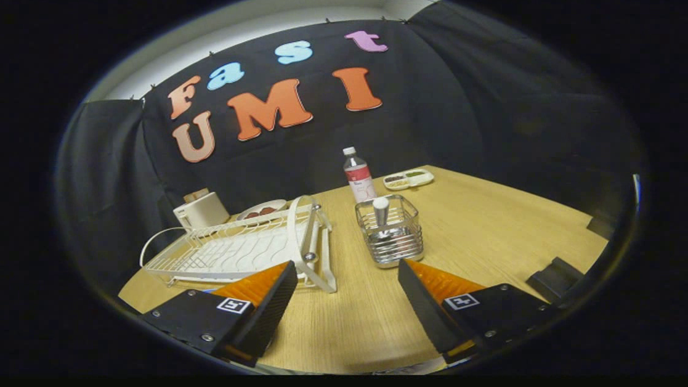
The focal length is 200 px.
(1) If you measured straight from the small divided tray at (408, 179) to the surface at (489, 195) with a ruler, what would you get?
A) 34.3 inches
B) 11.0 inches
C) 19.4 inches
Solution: B)
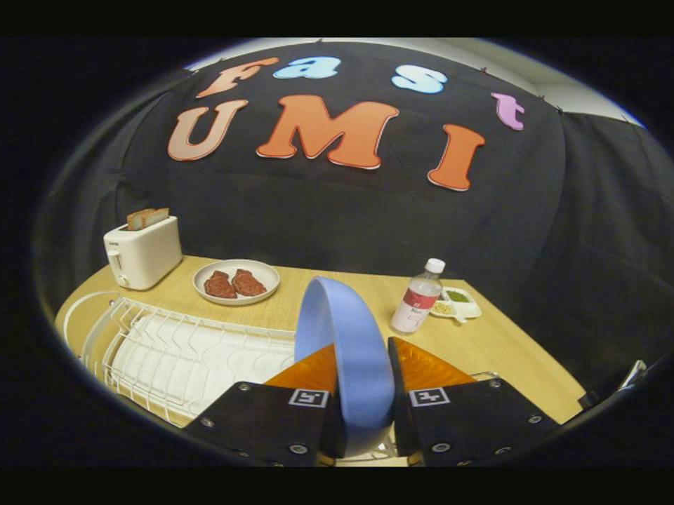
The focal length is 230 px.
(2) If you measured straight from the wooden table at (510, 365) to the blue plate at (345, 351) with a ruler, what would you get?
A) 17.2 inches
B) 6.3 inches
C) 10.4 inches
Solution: A)
